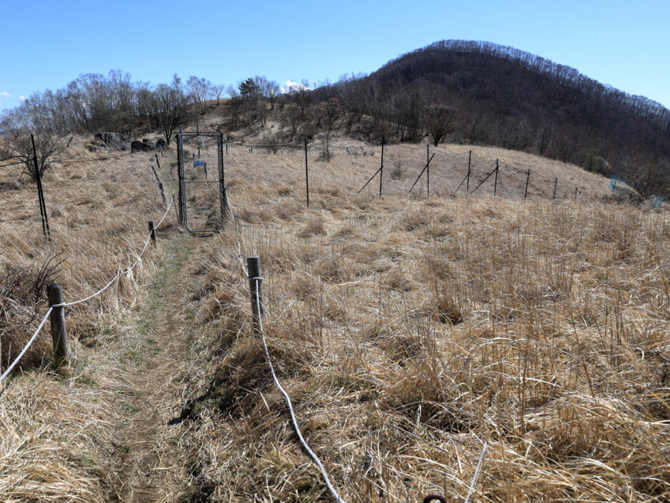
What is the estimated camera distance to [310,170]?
18.7 metres

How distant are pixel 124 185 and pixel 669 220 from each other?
15565 mm

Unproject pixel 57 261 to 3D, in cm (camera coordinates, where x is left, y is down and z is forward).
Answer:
(391, 14, 603)

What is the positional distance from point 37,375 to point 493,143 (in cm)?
6625

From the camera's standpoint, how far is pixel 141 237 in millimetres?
8040

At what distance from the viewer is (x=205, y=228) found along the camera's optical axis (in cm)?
1047

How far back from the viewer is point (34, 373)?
11.4 ft

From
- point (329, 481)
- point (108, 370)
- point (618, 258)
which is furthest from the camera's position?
point (618, 258)

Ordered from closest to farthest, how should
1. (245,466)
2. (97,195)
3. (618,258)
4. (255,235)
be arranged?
(245,466), (618,258), (255,235), (97,195)

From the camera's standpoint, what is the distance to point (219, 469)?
2751mm

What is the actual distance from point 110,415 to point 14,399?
0.68 m

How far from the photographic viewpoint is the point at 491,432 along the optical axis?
2.15 meters

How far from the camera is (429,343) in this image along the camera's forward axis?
2.85 metres

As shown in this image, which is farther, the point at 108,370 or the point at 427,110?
the point at 427,110

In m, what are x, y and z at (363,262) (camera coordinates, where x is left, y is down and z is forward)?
(-0.45, 0.17, 6.55)

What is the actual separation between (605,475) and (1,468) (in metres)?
3.08

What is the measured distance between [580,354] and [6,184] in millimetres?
21945

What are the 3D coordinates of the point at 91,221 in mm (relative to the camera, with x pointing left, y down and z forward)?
(5931, -743, 10389)

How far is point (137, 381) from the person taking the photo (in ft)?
13.1

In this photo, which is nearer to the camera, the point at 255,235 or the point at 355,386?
the point at 355,386

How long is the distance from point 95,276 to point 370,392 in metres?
4.48

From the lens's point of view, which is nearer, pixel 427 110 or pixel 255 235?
pixel 255 235

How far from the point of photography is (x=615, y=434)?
1.91m
